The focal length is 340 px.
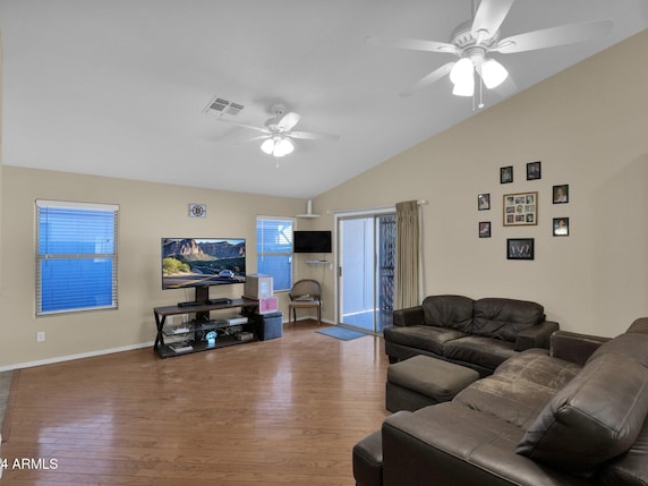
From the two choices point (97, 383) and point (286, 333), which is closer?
point (97, 383)

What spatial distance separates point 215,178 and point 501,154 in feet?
13.1

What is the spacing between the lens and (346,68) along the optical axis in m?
3.06

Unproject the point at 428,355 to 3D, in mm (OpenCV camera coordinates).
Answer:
(1161, 1237, 3705)

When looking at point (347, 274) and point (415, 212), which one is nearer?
point (415, 212)

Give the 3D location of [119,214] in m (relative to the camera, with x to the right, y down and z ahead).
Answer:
(-2.78, -0.38, 4.78)

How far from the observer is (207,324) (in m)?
5.05

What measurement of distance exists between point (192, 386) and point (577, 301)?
4.10m

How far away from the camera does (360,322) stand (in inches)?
238

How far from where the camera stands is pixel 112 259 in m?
4.77

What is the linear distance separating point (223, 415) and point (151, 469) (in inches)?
29.8

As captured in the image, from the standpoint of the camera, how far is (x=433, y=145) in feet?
15.4

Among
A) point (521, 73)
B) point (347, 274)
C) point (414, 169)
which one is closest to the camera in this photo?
point (521, 73)

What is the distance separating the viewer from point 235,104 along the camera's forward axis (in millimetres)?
3377

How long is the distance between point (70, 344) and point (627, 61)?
22.7 ft

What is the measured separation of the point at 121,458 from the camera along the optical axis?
2431 mm

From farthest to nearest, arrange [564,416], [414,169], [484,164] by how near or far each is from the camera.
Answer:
[414,169], [484,164], [564,416]

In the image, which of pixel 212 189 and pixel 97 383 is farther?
pixel 212 189

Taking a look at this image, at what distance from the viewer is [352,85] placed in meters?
3.33

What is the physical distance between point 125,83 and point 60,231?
2.51 metres

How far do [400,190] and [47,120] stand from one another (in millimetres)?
4214

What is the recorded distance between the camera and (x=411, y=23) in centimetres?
266

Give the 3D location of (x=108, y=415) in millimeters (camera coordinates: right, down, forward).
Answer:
(-1864, 1494, 3042)
